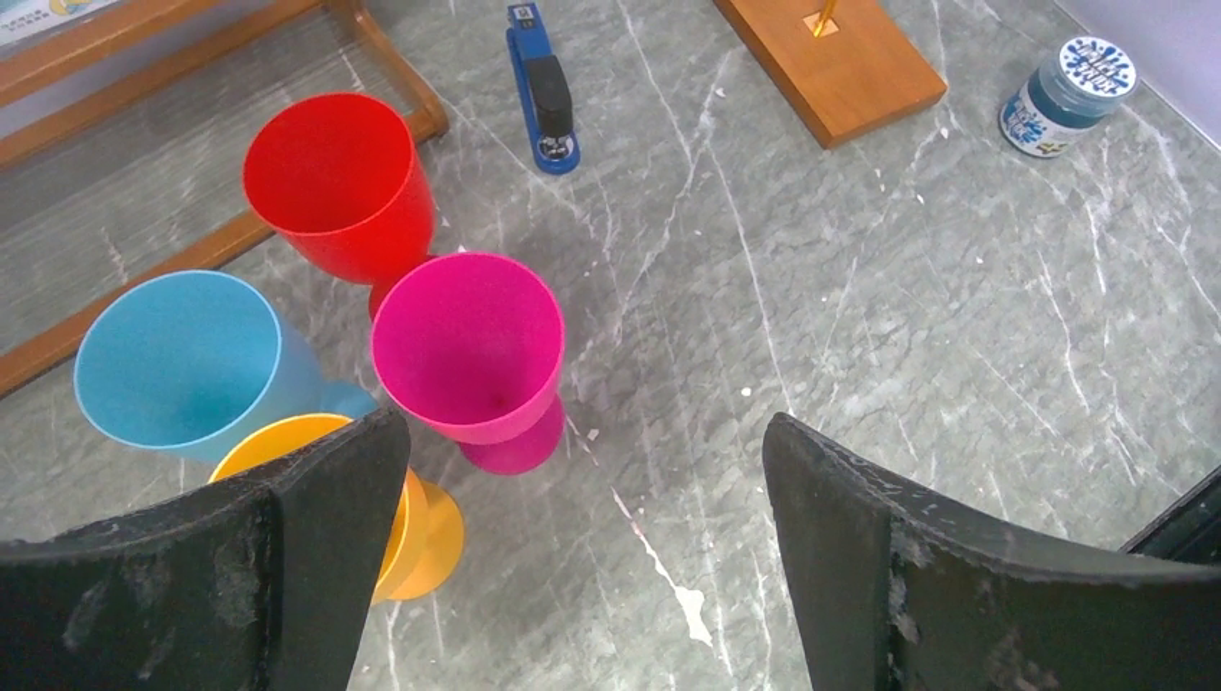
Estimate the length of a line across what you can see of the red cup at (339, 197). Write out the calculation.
Real size ≈ 8.4 cm
Edges: (292, 245), (408, 129)
Size in pixels = √((408 - 292)² + (245 - 129)²) = 164 px
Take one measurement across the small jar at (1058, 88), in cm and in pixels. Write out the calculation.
Real size ≈ 6.2 cm
Edges: (1038, 68), (1095, 125)
Size in pixels = √((1095 - 1038)² + (125 - 68)²) = 81 px
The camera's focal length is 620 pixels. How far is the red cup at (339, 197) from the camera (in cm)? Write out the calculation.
Distance from the camera = focal length × real size / size in pixels = 620 × 8.4 / 164 = 31.8 cm
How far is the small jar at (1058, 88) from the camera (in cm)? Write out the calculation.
Distance from the camera = focal length × real size / size in pixels = 620 × 6.2 / 81 = 47.5 cm
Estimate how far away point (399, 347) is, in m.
0.292
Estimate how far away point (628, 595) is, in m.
0.392
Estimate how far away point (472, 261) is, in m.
0.287
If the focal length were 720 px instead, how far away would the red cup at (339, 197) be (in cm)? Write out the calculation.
Distance from the camera = focal length × real size / size in pixels = 720 × 8.4 / 164 = 36.9 cm
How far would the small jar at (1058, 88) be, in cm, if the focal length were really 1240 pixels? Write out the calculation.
Distance from the camera = focal length × real size / size in pixels = 1240 × 6.2 / 81 = 94.9 cm
